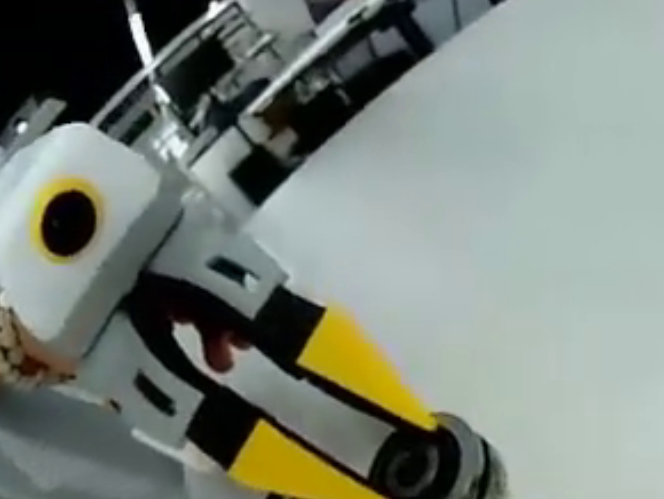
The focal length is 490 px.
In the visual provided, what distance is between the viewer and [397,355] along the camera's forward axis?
21.2 cm

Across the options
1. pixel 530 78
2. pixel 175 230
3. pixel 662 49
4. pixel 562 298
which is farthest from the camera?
pixel 530 78

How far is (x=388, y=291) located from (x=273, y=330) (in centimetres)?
10.9

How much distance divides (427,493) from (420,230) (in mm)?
179

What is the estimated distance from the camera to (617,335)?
135 millimetres

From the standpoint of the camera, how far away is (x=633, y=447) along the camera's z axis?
0.105 metres

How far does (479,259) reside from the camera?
21.9cm

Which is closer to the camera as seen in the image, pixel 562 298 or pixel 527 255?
pixel 562 298

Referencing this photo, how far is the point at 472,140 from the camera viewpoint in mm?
327

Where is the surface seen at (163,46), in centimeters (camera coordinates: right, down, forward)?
(-207.6, -226.2, 503.7)

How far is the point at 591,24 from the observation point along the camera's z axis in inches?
14.21

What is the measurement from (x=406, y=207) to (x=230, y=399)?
0.204 m

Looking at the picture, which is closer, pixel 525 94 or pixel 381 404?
pixel 381 404

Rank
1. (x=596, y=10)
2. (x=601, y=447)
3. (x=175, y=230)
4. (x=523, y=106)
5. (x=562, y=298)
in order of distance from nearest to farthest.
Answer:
(x=601, y=447) < (x=562, y=298) < (x=175, y=230) < (x=523, y=106) < (x=596, y=10)

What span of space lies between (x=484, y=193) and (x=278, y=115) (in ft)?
12.947

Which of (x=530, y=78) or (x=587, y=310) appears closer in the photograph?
(x=587, y=310)

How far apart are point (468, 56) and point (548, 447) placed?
506 millimetres

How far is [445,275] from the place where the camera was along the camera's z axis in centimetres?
23.0

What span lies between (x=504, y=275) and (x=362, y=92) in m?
2.953

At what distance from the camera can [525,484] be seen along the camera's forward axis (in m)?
0.122

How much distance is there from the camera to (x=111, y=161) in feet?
0.528

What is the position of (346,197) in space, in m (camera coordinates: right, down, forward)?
(0.012, -0.044, 0.420)

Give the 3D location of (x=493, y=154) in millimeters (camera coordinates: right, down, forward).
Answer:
(100, -61, 289)
